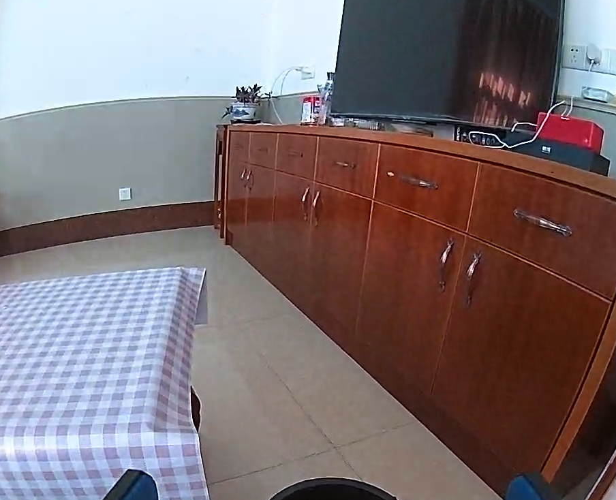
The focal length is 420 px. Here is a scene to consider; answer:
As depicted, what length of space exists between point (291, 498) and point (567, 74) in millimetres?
1319

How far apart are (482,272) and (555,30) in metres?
0.737

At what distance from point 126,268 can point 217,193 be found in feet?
3.173

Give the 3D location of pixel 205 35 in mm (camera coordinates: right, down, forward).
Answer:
(-736, -1602, 2704)

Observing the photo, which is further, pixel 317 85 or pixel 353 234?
pixel 317 85

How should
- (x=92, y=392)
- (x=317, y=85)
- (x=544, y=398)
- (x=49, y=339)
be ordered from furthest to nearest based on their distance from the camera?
(x=317, y=85) → (x=544, y=398) → (x=49, y=339) → (x=92, y=392)

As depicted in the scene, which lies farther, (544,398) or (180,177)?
(180,177)

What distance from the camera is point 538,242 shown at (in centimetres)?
74.1

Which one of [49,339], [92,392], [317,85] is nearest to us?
[92,392]

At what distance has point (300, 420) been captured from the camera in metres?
1.081

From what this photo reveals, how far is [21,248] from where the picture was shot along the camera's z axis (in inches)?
99.62

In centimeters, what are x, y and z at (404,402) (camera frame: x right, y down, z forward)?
(28.7, 44.4, 115.6)

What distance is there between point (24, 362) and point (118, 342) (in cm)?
15.3

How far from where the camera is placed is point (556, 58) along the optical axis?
909mm

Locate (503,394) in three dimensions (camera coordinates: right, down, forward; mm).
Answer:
(436, 303, 816)

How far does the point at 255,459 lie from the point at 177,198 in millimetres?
2409

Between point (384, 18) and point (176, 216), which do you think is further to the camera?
point (176, 216)

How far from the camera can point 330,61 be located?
2222 millimetres

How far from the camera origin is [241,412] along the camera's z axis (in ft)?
3.601

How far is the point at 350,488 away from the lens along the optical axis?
1.903ft

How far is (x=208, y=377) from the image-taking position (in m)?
1.263

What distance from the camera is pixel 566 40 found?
1013mm

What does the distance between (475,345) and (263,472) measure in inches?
23.15
